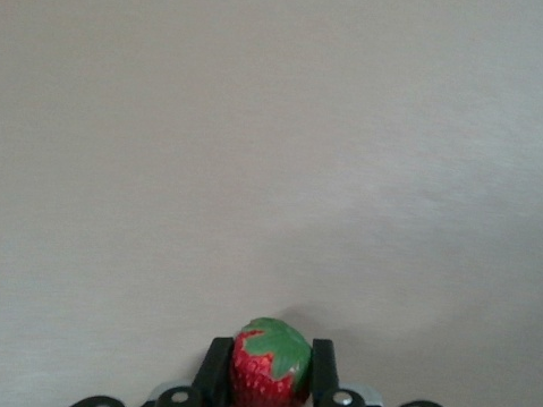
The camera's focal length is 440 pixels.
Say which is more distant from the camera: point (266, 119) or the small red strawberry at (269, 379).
point (266, 119)
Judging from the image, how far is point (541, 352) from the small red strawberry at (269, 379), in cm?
approximately 11.8 cm
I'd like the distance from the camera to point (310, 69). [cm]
approximately 20.0 cm
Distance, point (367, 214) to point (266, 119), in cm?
approximately 6.0 cm
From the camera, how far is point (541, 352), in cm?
approximately 17.1 cm
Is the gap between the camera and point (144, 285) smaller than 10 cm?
no
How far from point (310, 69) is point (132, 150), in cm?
approximately 8.5 cm
